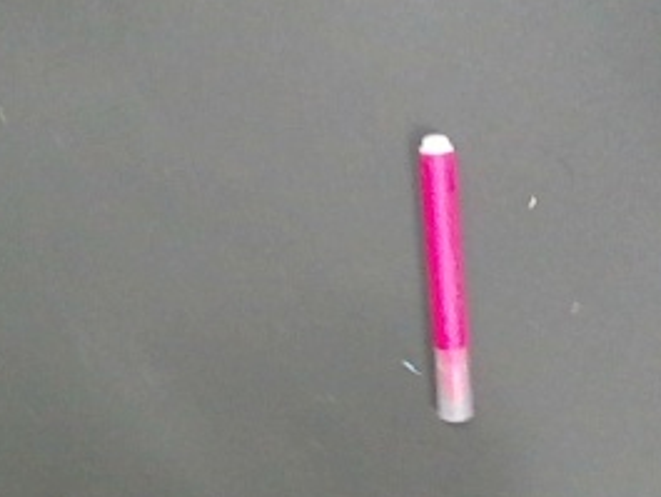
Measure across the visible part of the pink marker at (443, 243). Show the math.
Actual size: about 13.8 cm
Edges: (435, 135), (457, 424)
Size in pixels = sqrt((457 - 435)^2 + (424 - 135)^2) = 290 px
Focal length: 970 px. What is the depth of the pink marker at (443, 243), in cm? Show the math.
Depth = focal length * actual size / size in pixels = 970 * 13.8 / 290 = 46.2 cm
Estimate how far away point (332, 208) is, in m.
0.448
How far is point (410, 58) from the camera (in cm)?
43.2
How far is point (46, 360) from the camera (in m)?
0.468
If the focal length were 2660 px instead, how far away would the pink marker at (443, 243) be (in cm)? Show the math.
Depth = focal length * actual size / size in pixels = 2660 * 13.8 / 290 = 126.6 cm
